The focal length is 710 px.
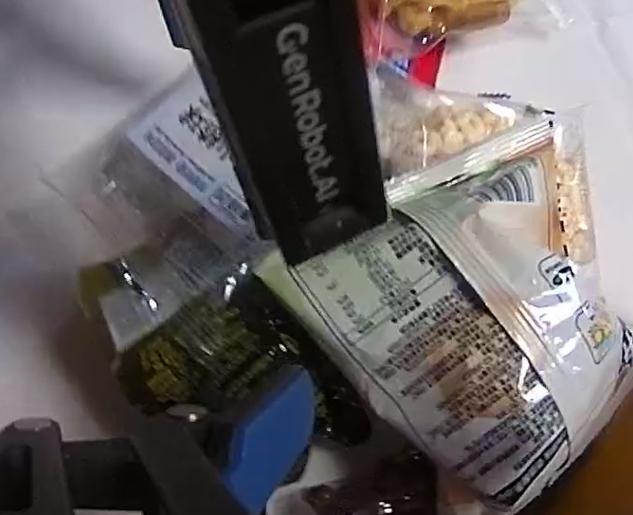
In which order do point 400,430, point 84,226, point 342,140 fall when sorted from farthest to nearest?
1. point 84,226
2. point 400,430
3. point 342,140

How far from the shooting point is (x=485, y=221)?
198 millimetres

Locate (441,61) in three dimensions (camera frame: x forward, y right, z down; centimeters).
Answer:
(27.7, 4.9, -7.9)

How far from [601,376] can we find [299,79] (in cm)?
14.3

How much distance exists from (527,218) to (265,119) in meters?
0.129

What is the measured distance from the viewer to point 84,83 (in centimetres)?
24.3

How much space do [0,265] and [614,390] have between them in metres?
0.197

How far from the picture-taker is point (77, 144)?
0.774ft

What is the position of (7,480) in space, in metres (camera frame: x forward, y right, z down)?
(0.083, -0.041, 0.028)

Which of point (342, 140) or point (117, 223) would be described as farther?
point (117, 223)

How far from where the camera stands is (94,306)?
0.206 metres

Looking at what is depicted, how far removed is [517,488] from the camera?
0.179 metres

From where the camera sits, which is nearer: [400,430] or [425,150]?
[400,430]

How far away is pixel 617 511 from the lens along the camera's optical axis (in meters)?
0.174

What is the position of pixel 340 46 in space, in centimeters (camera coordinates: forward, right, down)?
(9.0, 0.3, -2.7)

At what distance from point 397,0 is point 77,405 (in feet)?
0.596

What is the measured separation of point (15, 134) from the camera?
231 millimetres

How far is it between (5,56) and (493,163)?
179 millimetres

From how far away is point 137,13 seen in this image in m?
0.257

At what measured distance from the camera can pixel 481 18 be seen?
268 millimetres

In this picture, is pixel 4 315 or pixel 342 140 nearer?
pixel 342 140

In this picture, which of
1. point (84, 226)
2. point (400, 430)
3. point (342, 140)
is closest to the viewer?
point (342, 140)
